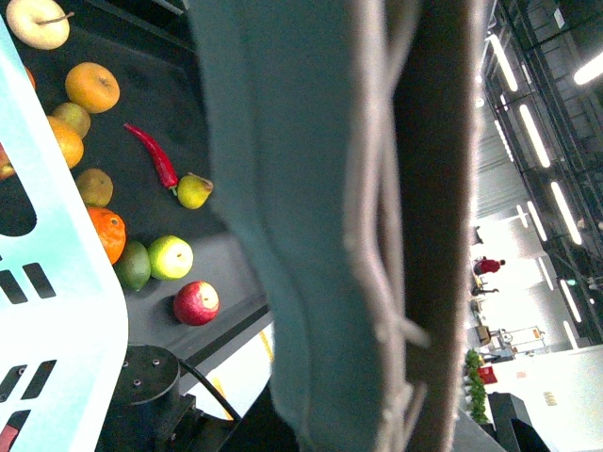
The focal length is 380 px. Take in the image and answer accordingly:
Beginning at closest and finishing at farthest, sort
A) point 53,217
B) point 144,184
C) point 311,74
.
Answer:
point 311,74 → point 53,217 → point 144,184

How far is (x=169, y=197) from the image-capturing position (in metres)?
0.77

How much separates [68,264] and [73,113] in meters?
0.48

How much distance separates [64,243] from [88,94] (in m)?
0.51

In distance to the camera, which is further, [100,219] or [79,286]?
[100,219]

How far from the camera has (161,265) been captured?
2.088ft

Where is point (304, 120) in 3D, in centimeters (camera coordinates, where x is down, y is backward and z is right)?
(-1.7, -5.8, 0.1)

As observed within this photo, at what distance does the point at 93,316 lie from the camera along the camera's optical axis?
22.5cm

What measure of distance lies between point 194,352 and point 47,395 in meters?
0.50

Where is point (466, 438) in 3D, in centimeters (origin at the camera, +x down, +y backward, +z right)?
(4.6, -8.3, 3.7)

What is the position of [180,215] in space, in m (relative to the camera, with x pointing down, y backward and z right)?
(-0.031, -0.784, -0.251)

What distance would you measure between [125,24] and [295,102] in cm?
88.8

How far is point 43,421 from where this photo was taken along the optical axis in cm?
19.5

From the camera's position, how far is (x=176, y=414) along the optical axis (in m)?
0.27

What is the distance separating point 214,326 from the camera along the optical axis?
2.479 ft

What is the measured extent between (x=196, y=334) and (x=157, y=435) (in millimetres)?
470

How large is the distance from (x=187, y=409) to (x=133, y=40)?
81.9 centimetres

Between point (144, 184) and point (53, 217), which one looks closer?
point (53, 217)

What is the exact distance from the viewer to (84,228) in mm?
213

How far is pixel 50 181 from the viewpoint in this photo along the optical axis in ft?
0.66

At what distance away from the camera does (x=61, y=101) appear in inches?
24.61

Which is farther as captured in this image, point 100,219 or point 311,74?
point 100,219

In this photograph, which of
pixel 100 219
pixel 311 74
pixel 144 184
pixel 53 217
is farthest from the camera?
pixel 144 184
